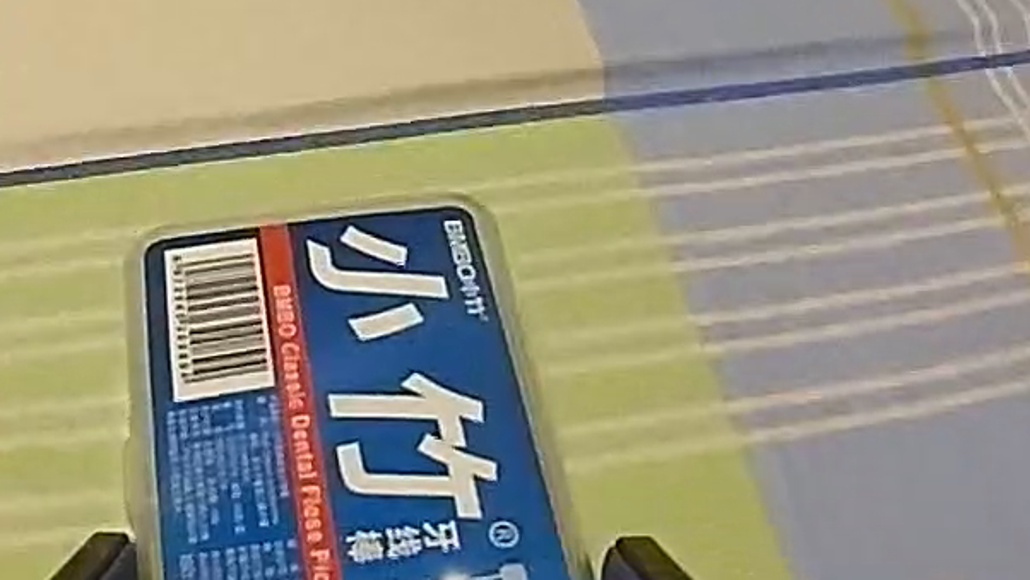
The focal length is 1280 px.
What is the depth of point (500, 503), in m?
0.15
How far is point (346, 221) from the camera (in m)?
0.17
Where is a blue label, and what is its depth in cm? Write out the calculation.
Location: (358, 527)
Edges: (155, 494), (532, 444)
Span in pixels = sqrt((532 - 155)^2 + (494 - 444)^2) = 380 px
Actual span ≈ 4.5 cm
Distance from the camera = focal length * actual span / span in pixels = 1280 * 4.5 / 380 = 15.2 cm
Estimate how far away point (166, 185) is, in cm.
22.8
